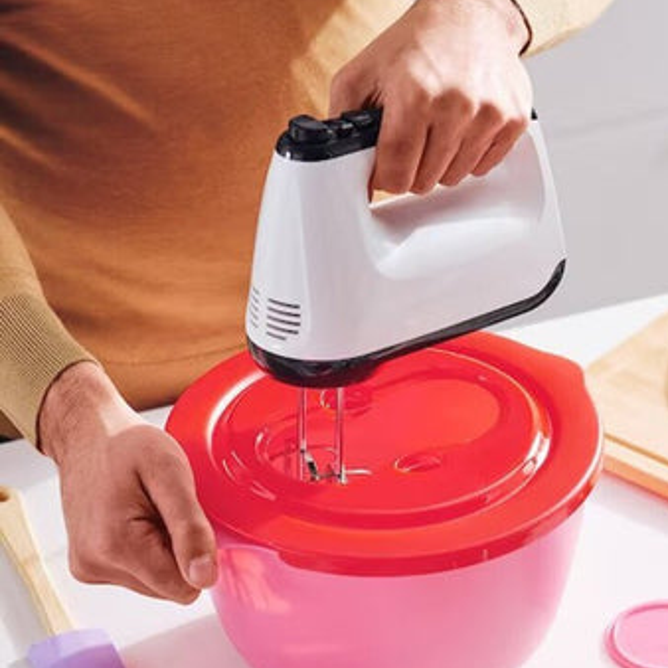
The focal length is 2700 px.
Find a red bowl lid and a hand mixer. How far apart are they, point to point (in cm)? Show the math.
Red bowl lid: at (404, 455), depth ≈ 153.4 cm
Hand mixer: at (388, 259), depth ≈ 144.6 cm
Difference across the image ≈ 10.7 cm
Depth difference = 153.4 − 144.6 = 8.8 cm
Straight-line distance = √(difference across the image² + depth difference²) = √(10.7² + 8.8²) = 13.9 cm
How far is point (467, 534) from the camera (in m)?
1.46
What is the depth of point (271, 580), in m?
1.47
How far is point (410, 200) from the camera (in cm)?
149.6
